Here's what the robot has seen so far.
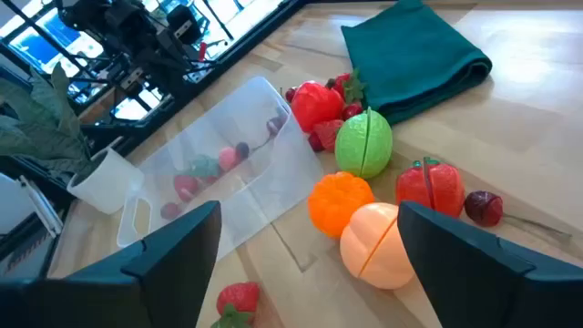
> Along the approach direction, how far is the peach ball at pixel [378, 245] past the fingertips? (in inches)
1.9
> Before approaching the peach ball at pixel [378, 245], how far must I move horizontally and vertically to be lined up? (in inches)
right 1.6 / down 1.9
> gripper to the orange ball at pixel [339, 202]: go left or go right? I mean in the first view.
right
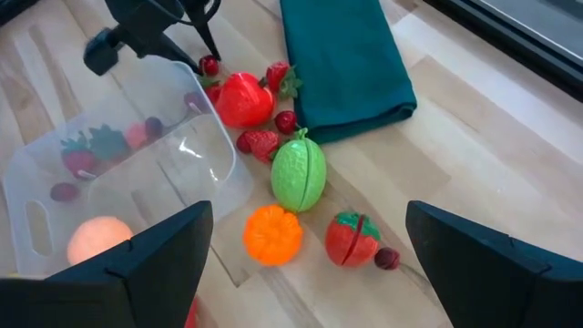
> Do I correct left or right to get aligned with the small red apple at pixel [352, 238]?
right
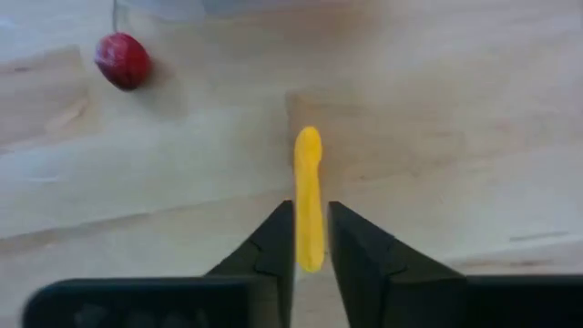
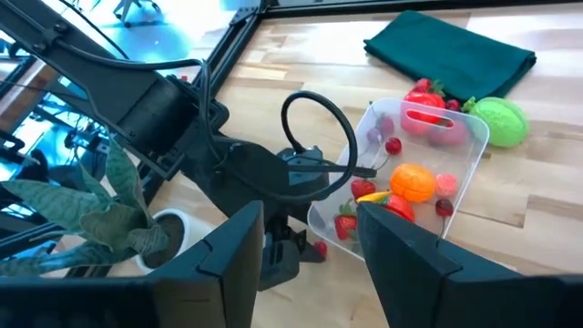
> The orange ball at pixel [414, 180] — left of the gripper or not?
nope
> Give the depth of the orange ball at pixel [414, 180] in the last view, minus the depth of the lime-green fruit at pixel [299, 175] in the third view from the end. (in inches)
3.6
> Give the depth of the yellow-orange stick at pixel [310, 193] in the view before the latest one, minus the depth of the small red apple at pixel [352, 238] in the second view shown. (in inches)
-4.0
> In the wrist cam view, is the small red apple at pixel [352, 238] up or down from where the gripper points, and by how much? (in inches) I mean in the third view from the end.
down 3.2
